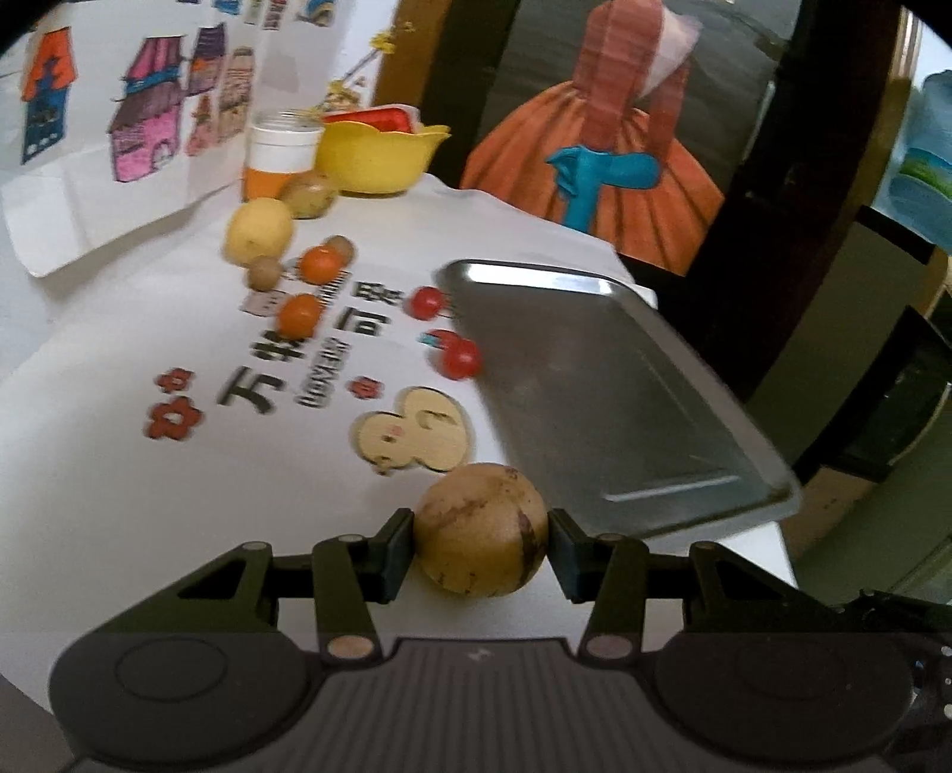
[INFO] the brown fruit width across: 4.2cm.
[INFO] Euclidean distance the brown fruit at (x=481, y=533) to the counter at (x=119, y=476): 15.9cm.
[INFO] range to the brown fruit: 12.6cm.
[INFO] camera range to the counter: 14.4cm.
